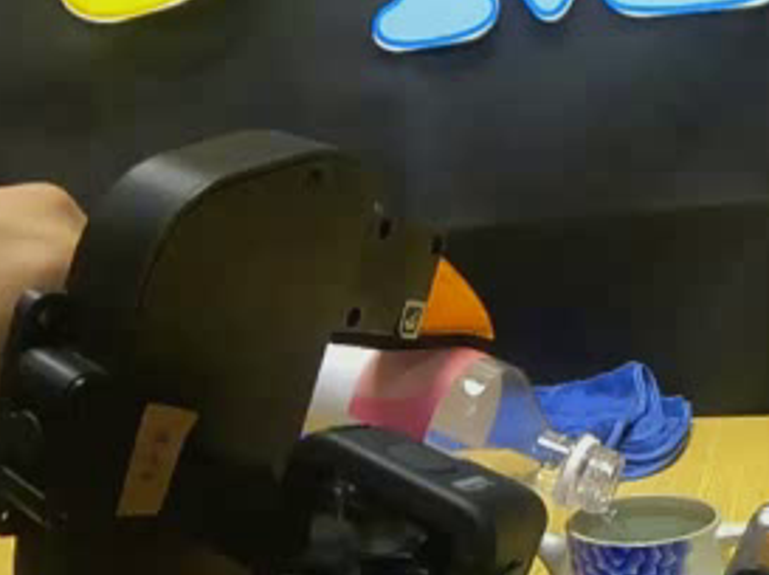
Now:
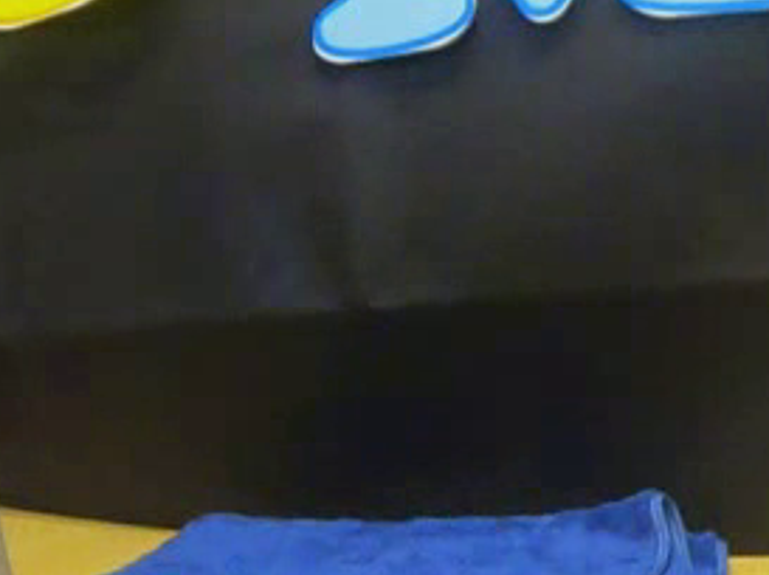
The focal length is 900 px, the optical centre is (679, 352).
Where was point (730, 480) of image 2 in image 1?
[691, 356]
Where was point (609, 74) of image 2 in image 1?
[600, 58]
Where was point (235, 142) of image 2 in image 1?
[314, 111]
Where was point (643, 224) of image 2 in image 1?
[625, 169]
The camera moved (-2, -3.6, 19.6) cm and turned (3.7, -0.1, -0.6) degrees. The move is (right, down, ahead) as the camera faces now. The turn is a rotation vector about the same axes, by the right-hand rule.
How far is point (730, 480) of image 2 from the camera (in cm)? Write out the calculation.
In image 1: (691, 356)
Lens distortion: too large to triangulate
Depth by eye ≈ 55.0 cm
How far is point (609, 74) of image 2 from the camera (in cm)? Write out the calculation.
In image 1: (600, 58)
Lens distortion: too large to triangulate
Depth by eye ≈ 51.8 cm
